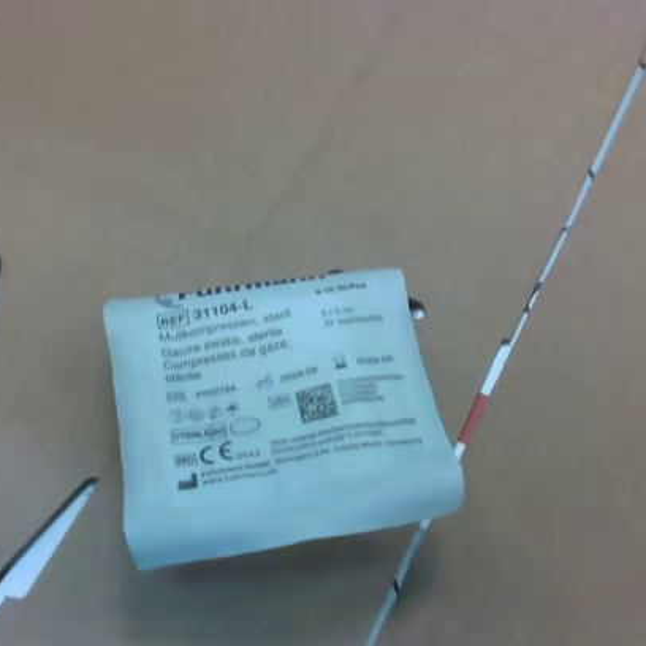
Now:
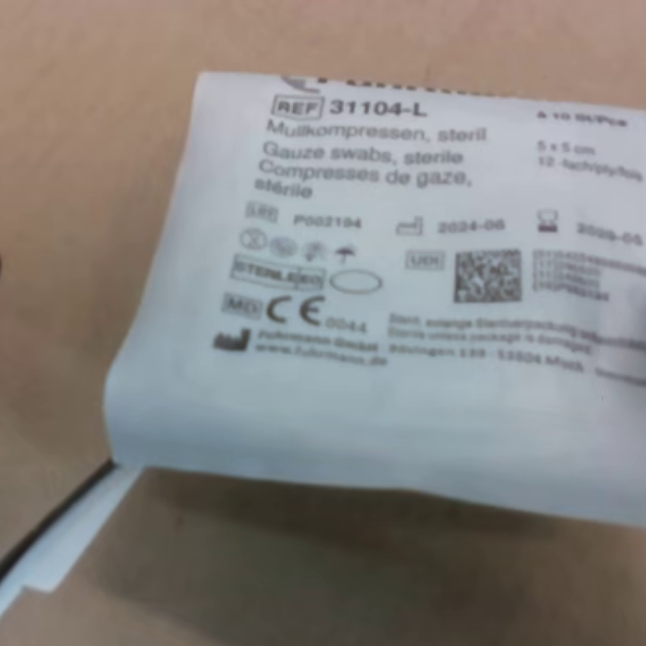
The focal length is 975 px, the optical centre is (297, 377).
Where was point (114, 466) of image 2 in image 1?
[56, 517]
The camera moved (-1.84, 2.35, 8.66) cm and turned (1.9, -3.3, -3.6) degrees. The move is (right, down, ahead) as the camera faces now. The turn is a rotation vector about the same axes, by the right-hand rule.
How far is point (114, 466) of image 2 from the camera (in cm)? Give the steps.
In image 1: (56, 517)
Lens distortion: small
Corrected for the turn = (56, 517) rotated by (-1.9, 3.3, 3.6) degrees = (105, 535)
Disparity in y = 535 - 466 = 69 px
Pixels from centre = 535 - 377 = 158 px
Depth = (focal length × move down - pixels from centre × move ahead) / disparity = (975 × 2.35 - 158 × 8.66) / 69 = (2291.25 - 1368.28) / 69 = 922.97 / 69 = 13.4 cm
